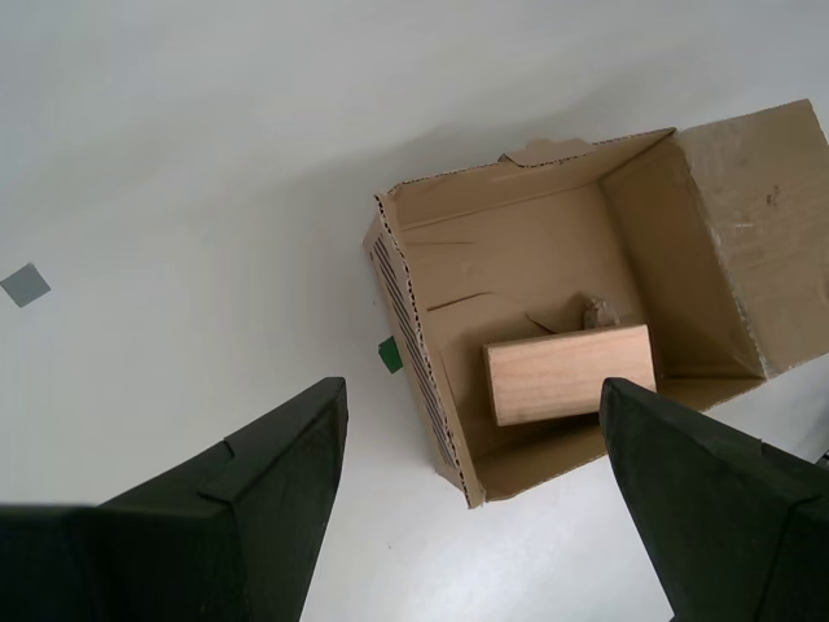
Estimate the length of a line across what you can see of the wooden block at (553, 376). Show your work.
Actual span: about 12.5 cm
Edge pixels: (488, 386), (652, 362)
Span in pixels = sqrt((652 - 488)^2 + (386 - 362)^2) = 166 px
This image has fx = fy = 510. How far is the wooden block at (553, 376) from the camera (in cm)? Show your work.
Depth = focal length * actual span / span in pixels = 510 * 12.5 / 166 = 38.4 cm
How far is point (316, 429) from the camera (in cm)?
8.3
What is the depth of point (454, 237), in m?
0.42
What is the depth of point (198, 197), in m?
0.38
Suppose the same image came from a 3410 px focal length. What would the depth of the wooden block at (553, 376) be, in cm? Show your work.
Depth = focal length * actual span / span in pixels = 3410 * 12.5 / 166 = 256.8 cm
